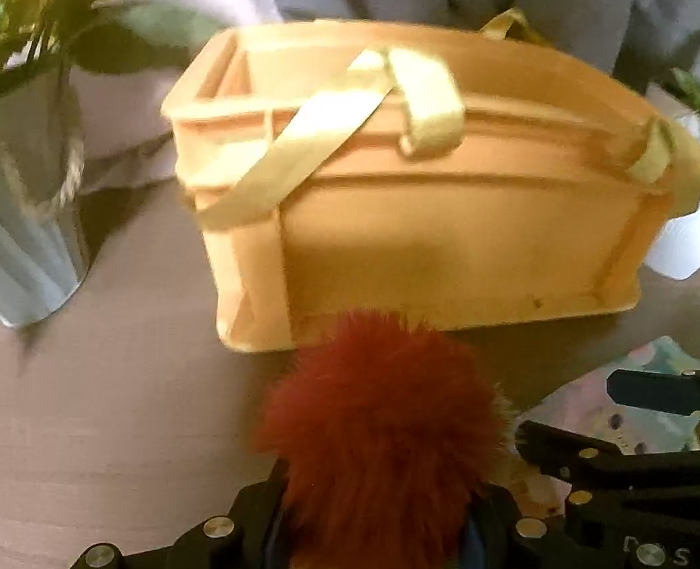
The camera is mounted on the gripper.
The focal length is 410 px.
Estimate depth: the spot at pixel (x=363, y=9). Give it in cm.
Approx. 30.1 centimetres
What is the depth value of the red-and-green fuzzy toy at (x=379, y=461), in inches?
Approx. 3.4 inches
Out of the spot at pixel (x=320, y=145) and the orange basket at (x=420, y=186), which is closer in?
The spot at pixel (x=320, y=145)
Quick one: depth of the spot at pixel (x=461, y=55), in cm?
Approx. 28.0 centimetres
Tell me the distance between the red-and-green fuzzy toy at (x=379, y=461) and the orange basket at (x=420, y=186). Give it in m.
Approx. 0.123 metres
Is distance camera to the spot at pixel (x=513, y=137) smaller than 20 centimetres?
Yes
